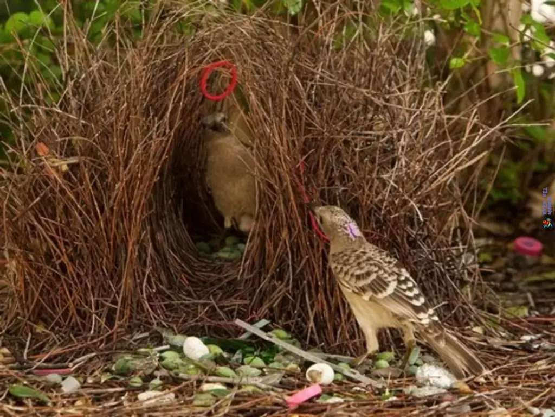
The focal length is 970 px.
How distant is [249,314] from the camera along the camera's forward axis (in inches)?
112

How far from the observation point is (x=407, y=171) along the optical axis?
2717mm

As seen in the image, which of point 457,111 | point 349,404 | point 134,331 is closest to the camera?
point 349,404

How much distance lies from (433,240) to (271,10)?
0.99 metres

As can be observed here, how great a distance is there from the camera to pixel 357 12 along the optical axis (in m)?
2.74

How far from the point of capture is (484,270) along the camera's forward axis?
3.27 m

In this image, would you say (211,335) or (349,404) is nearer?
(349,404)

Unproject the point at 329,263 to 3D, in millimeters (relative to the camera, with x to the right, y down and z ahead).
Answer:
(142, 149, 2641)

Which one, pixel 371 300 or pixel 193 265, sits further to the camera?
pixel 193 265

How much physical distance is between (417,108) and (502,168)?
1.43 m

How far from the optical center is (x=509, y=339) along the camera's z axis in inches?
116

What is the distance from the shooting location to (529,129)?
12.4 ft

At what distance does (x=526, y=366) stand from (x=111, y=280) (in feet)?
3.86

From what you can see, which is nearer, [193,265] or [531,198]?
[193,265]

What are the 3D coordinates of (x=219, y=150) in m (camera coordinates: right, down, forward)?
(-0.19, -0.19, 3.25)

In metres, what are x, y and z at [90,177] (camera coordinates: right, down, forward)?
(-0.53, -0.09, 2.74)

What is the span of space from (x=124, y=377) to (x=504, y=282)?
170 centimetres

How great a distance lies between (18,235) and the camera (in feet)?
8.97

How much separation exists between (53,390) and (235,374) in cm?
47

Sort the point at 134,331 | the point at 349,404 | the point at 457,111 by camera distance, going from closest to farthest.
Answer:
the point at 349,404 → the point at 134,331 → the point at 457,111

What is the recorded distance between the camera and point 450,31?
3.87m

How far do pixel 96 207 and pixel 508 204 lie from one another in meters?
2.23

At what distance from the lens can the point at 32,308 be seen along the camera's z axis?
2.79 metres
